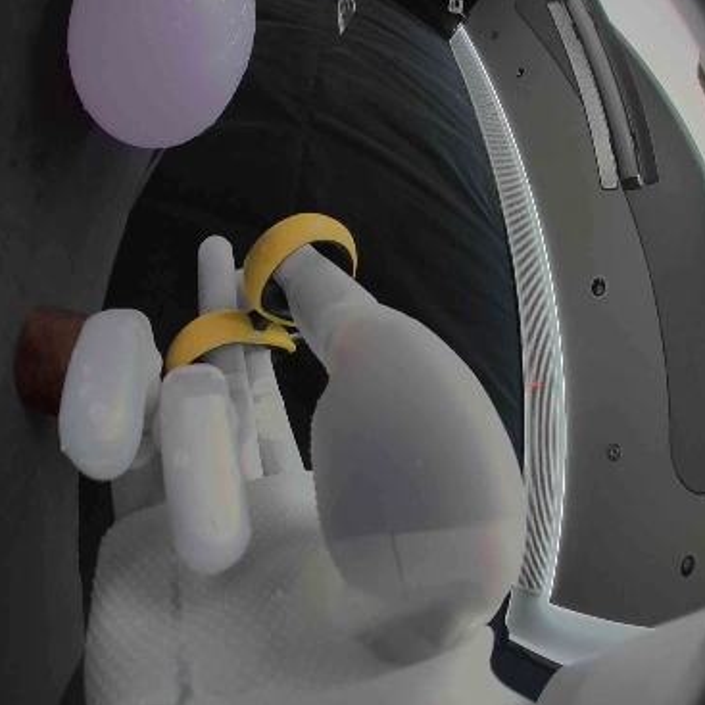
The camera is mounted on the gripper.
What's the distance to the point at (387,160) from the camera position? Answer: 1015 millimeters from the camera.
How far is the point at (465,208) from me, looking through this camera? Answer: The depth is 1276 millimeters.
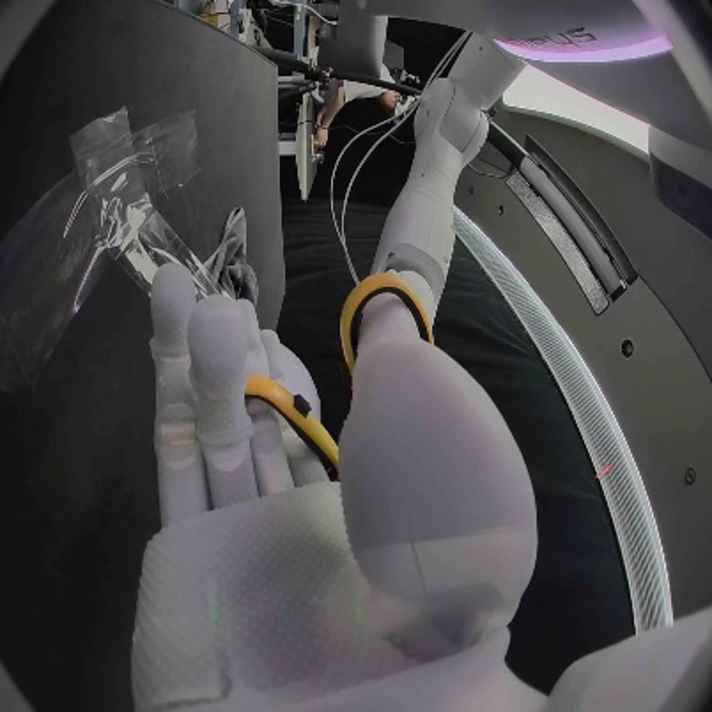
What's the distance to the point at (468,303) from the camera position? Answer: 1624 millimeters from the camera.
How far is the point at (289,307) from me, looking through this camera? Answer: The depth is 1308 millimeters.
